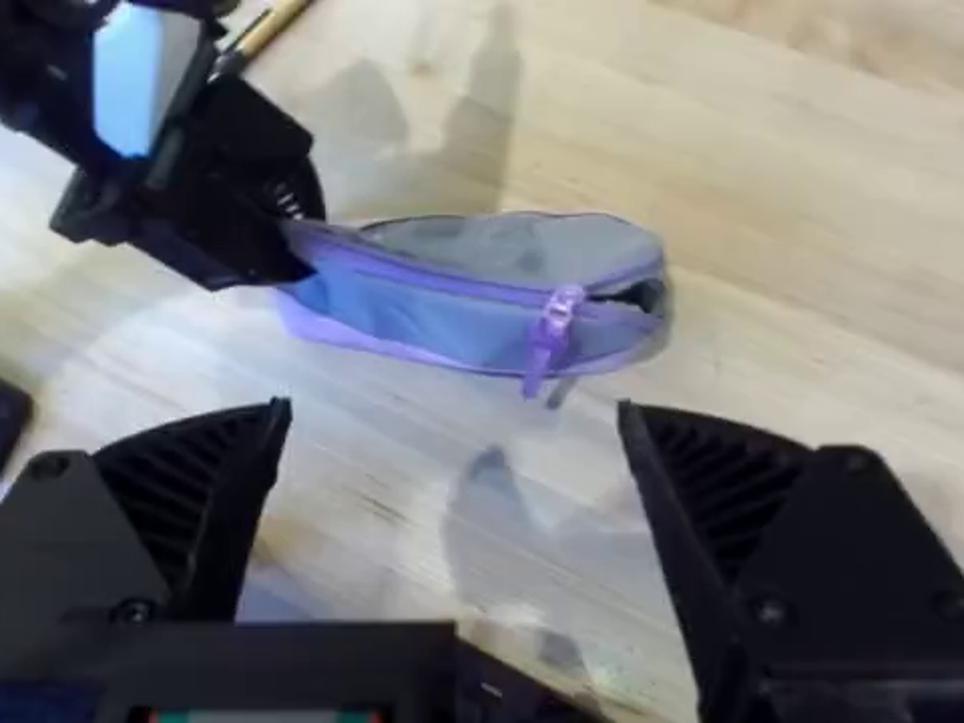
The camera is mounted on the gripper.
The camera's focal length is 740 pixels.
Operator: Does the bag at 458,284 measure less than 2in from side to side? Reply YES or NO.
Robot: NO
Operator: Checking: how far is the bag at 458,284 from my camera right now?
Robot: About 34.4cm
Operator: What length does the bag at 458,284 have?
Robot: About 21.4cm
